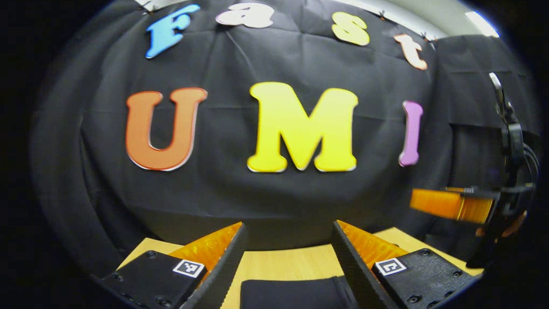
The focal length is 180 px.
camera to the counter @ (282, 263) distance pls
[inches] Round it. It's 16 in away.
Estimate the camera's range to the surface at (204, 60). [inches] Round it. Roughly 13 in from the viewpoint.
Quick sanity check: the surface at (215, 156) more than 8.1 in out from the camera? yes
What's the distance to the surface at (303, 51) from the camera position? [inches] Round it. It's 13 in away.
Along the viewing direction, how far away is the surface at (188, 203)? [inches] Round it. Its depth is about 14 in.
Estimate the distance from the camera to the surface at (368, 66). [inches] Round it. It's about 13 in away.
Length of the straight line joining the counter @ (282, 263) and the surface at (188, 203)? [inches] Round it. It's about 12 in.
